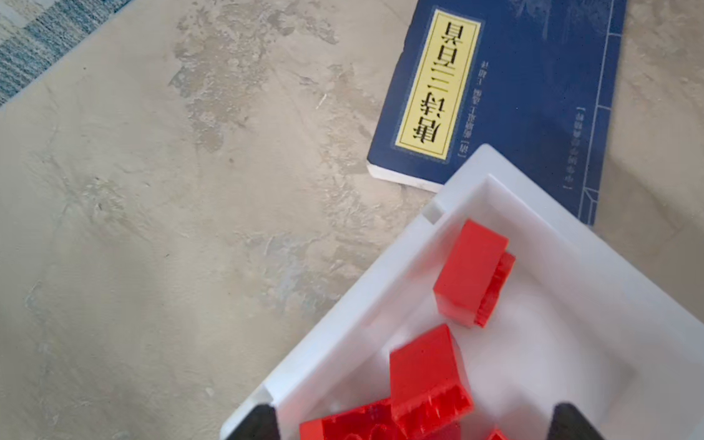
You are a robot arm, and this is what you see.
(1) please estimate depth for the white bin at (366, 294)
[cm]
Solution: 16.6 centimeters
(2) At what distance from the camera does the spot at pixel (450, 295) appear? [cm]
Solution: 16.9 centimeters
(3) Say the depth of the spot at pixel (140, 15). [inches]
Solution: 14.0 inches
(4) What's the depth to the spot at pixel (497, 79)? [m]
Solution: 0.244 meters
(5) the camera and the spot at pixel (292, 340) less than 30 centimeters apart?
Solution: yes
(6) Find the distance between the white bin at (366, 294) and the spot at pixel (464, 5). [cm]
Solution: 19.3 centimeters
